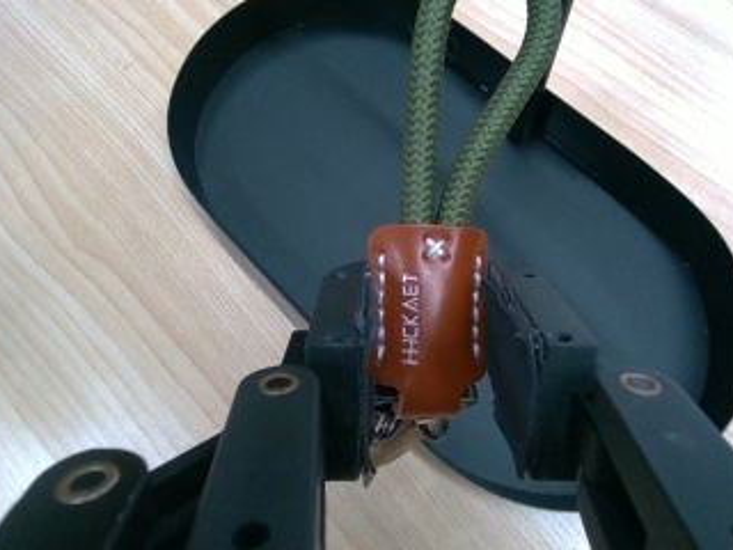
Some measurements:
- hey which is further back, the point at (x=216, y=315) or the point at (x=340, y=305)
- Looks like the point at (x=216, y=315).
- Determine the distance from the point at (x=511, y=525) to the point at (x=340, y=305).
- About 16.8 cm, straight-line.
- From the camera, how far is the point at (x=500, y=239)?
- About 23.9 cm from the camera.
- Find the depth of the point at (x=511, y=525).
- Estimated at 20.5 cm.
